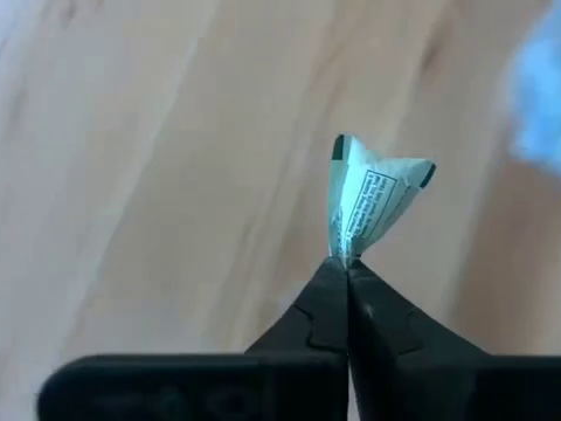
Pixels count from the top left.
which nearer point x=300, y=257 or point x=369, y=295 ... Point x=369, y=295.
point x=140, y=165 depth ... 155mm.
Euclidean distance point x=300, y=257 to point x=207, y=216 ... 40mm.
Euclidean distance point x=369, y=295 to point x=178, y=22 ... 142mm.
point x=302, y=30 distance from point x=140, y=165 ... 88mm.
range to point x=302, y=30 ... 163mm.
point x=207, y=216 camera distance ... 152mm.
